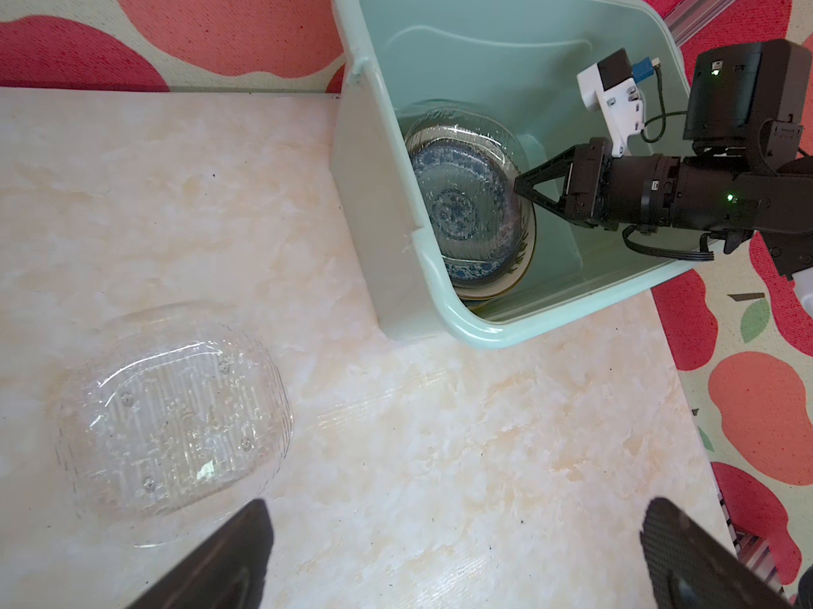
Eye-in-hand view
[INFO] the mint-green plastic bin at (485, 39) depth value: 345 millimeters
[INFO] jaw alignment to the mint-green plastic bin at (485, 39): 28 millimeters right, 128 millimeters up
